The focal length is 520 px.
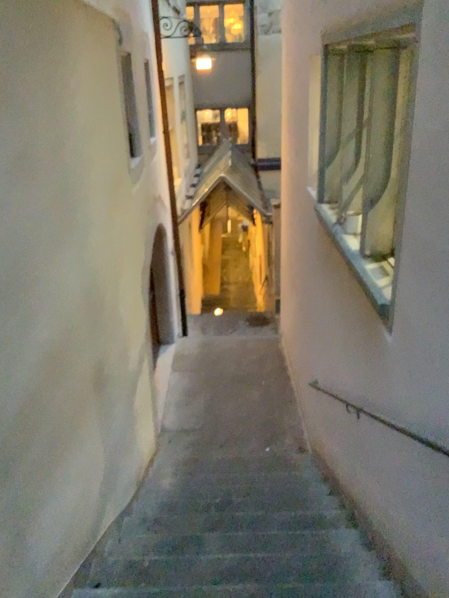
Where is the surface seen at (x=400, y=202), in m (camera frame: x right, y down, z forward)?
(0.79, -0.43, 2.32)

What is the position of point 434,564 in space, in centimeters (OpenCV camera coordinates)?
(85, 107, 210)

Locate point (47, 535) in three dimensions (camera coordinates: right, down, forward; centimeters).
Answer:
(-74, 99, 218)

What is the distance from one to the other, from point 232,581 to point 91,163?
2.40 metres

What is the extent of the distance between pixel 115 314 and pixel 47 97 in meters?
1.66

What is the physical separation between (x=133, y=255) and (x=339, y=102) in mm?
2055

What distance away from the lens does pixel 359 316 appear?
327 centimetres

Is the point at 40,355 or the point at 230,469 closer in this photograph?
the point at 40,355

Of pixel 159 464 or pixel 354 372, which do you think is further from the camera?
pixel 159 464

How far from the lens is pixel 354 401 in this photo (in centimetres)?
345

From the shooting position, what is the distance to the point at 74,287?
263 cm

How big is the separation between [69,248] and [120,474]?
1.81 m

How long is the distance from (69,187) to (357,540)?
102 inches

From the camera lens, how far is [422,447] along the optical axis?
232 cm

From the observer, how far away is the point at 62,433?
94.1 inches

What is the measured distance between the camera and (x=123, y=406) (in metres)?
3.79

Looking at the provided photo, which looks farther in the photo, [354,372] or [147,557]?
[354,372]

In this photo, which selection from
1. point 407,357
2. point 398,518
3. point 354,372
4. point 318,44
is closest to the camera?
point 407,357

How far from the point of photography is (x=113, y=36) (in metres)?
3.89

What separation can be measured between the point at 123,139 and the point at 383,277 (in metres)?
2.39

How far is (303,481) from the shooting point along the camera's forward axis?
435cm

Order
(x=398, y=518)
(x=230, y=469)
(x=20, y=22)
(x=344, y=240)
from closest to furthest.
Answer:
(x=20, y=22) → (x=398, y=518) → (x=344, y=240) → (x=230, y=469)

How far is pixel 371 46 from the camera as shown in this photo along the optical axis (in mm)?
3114
